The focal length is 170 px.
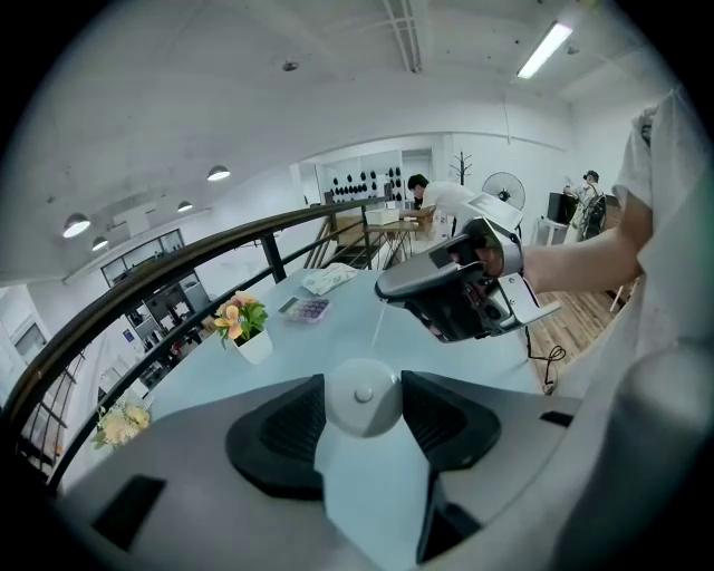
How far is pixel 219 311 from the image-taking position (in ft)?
0.893

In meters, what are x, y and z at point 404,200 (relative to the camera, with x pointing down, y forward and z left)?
(-2.478, 4.276, -1.218)

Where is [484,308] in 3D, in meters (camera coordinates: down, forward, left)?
(0.019, 0.147, -0.125)

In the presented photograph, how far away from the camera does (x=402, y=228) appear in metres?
1.509

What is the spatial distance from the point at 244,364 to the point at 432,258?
410 mm

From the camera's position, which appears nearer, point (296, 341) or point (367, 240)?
point (296, 341)

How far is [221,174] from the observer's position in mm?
2597

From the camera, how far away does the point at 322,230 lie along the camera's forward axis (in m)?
3.384

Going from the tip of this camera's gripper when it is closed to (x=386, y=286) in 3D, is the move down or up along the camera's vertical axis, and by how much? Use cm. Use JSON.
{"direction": "up", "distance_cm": 5.6}

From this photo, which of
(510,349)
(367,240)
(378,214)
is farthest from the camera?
(367,240)

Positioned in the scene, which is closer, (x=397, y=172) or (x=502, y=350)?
(x=502, y=350)

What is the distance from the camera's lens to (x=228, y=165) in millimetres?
3120

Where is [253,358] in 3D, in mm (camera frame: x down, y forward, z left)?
(143, 300, 220)

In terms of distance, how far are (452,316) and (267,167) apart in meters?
4.923

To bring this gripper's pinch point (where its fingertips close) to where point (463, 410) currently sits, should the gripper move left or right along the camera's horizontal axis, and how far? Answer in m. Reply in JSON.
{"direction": "right", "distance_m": 0.029}

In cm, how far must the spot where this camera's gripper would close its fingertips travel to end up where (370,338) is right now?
25.2

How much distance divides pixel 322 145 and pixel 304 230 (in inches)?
72.17

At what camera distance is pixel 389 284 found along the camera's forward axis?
15.5cm

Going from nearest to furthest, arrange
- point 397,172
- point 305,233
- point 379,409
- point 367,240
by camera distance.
point 379,409, point 367,240, point 305,233, point 397,172

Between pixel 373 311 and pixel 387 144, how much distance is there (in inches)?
179.70

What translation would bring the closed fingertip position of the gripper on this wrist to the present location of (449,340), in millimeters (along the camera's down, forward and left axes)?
(4, 62, -91)

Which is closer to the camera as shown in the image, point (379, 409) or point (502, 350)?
point (379, 409)

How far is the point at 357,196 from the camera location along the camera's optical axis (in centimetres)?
464.1

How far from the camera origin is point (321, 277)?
0.556 m

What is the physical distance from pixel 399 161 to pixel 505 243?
16.658 feet

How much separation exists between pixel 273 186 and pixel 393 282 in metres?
4.868

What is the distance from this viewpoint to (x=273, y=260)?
76.0 centimetres
